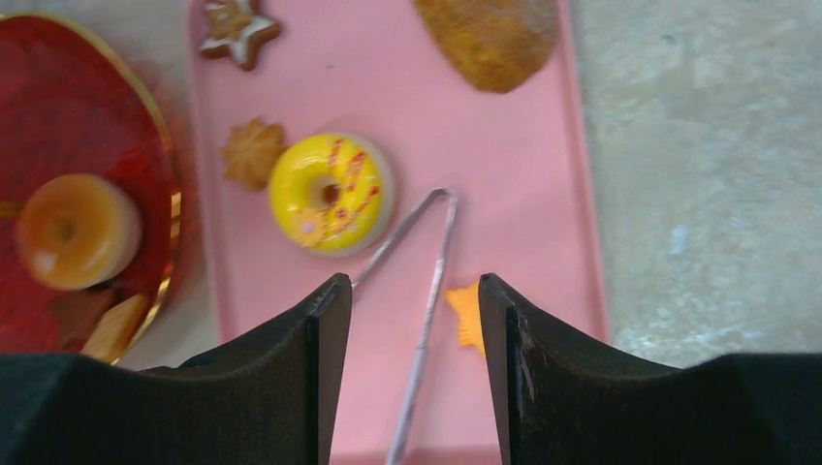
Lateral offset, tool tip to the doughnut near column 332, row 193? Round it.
2 inches to the left
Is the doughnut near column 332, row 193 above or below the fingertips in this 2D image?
above
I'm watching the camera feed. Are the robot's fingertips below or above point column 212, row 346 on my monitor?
above
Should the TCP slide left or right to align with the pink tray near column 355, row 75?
left
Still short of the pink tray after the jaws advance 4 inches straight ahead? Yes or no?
yes
